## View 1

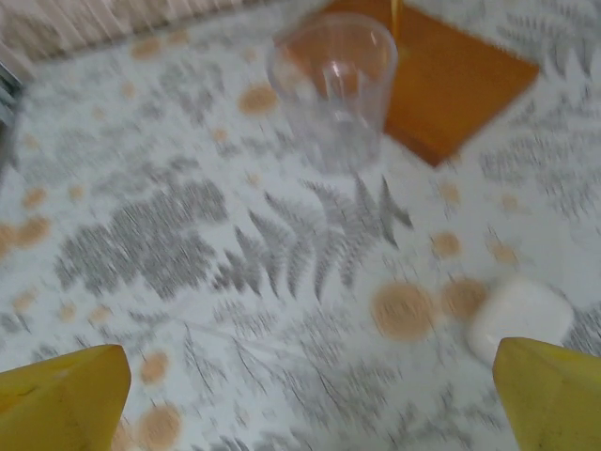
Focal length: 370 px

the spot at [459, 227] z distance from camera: 26 cm
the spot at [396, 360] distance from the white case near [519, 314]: 8 cm
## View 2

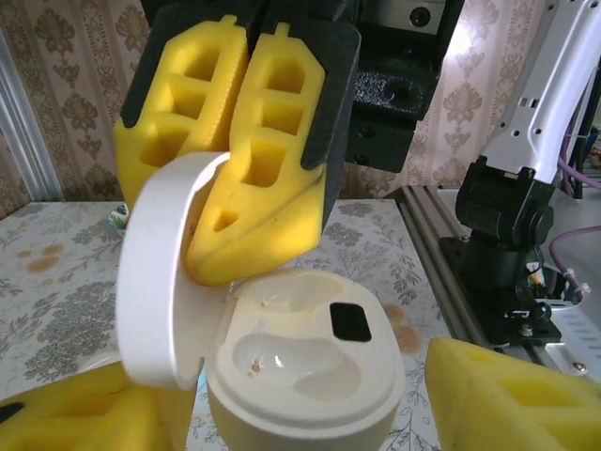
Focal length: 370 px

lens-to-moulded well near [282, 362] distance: 6 cm
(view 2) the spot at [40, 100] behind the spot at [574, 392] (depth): 61 cm
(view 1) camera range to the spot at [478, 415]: 21 cm
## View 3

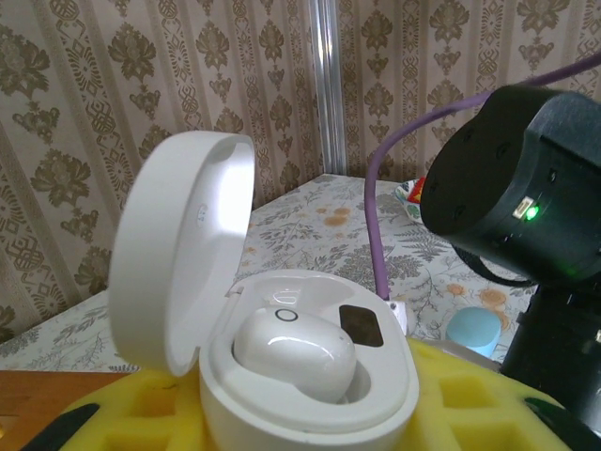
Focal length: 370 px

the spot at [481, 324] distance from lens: 33 cm
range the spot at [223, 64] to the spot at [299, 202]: 28 cm
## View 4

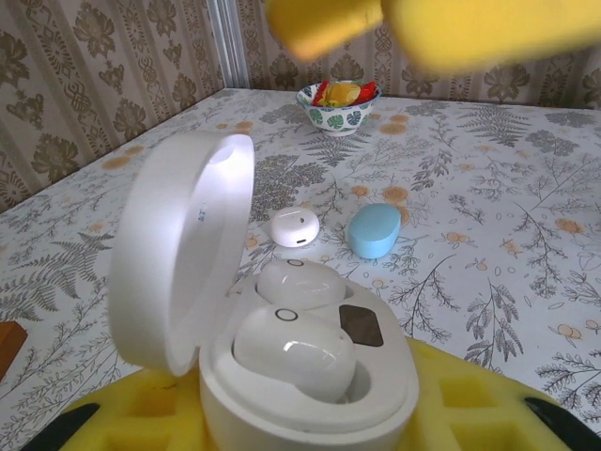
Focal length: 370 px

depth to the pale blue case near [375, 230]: 32 cm
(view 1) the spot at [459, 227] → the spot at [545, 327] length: 8 cm
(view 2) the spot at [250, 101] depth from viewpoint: 9 cm
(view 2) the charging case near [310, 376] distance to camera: 6 cm
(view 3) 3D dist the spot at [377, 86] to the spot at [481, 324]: 58 cm
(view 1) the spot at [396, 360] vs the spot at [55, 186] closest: the spot at [396, 360]
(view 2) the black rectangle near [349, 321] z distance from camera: 7 cm
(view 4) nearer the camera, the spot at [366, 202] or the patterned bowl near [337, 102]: the spot at [366, 202]
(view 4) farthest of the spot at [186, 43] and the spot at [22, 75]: the spot at [186, 43]
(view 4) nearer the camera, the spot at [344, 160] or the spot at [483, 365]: the spot at [483, 365]
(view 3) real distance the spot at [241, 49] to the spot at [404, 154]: 39 cm
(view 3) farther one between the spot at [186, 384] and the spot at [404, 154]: the spot at [404, 154]
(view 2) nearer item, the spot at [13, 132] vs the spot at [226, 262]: the spot at [226, 262]
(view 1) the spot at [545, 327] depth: 21 cm
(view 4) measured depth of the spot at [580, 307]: 26 cm
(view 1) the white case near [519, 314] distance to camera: 21 cm
